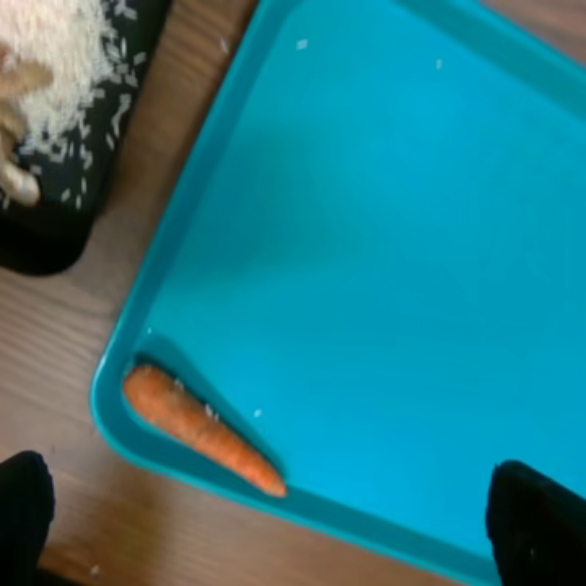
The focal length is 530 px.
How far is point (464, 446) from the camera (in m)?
0.34
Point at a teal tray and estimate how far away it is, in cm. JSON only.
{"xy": [463, 284], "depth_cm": 30.4}
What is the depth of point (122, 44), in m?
0.25
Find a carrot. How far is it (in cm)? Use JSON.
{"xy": [166, 406], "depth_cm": 29.0}
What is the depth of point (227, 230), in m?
0.28
